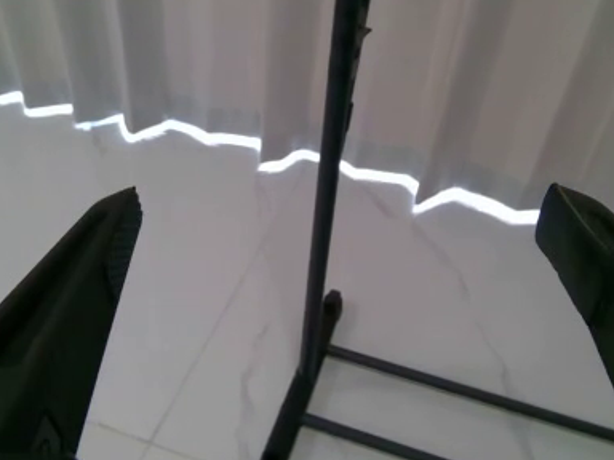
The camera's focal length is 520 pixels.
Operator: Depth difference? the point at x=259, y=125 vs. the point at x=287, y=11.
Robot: 0.225 meters
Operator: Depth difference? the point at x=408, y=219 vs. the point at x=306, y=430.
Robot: 0.426 meters
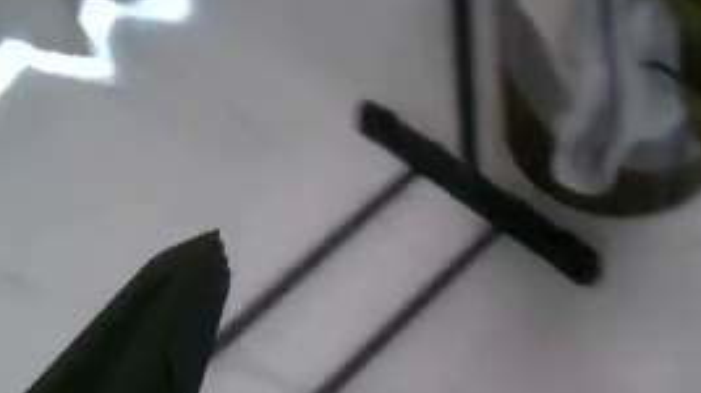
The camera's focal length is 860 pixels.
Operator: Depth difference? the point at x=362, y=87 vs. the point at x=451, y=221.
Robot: 0.174 meters
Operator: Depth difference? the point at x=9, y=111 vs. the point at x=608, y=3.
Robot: 0.677 meters
